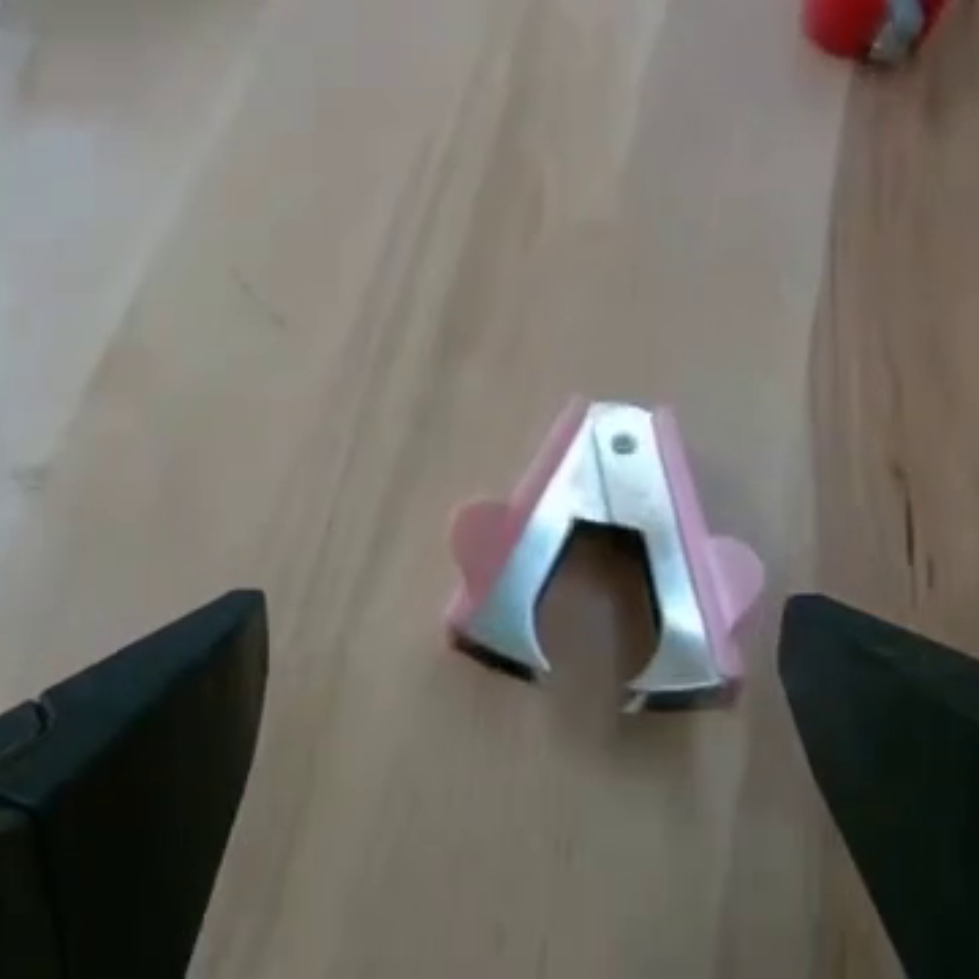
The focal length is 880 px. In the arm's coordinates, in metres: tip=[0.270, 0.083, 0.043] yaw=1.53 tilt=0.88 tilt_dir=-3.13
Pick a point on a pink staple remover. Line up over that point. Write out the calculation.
Pink staple remover: pixel (624, 477)
Spot straight below the gripper: (527, 743)
Error right in the image ~ 0.018 m
Error up in the image ~ 0.040 m
Image right, in the arm's axes = (cos(yaw), sin(yaw)) = (cos(1.53), sin(1.53)) = (0.041, 0.999)
Image up, in the arm's axes = (-sin(yaw), cos(yaw)) = (-0.999, 0.041)
Move = error right * image right + error up * image up = 0.018 * (0.041, 0.999) + 0.040 * (-0.999, 0.041) = (-0.039, 0.020) m
Goal = tip + move = (0.270, 0.083) + (-0.039, 0.020) = (0.231, 0.103) m
Distance to move = sqrt((-0.039)**2 + 0.020**2) = 0.044 m
Lined up to begin with (within 0.02 m)? 0.044 >= 0.02, so no
